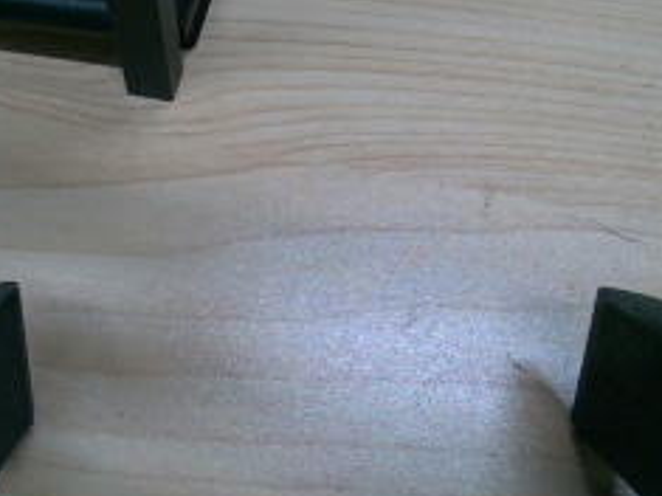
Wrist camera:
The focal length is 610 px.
Let me know the depth of pixel <432, 12>. Report lengths in inches. -> 6.8 inches
At what distance from the camera does pixel <615, 255> appear? Report lengths in inches. -> 5.9 inches
In this image, is the counter at <438, 142> over 3.1 inches away from the camera? -> yes
Compute the depth of pixel <415, 131> in camera coordinates. Report lengths in inches. -> 6.2 inches
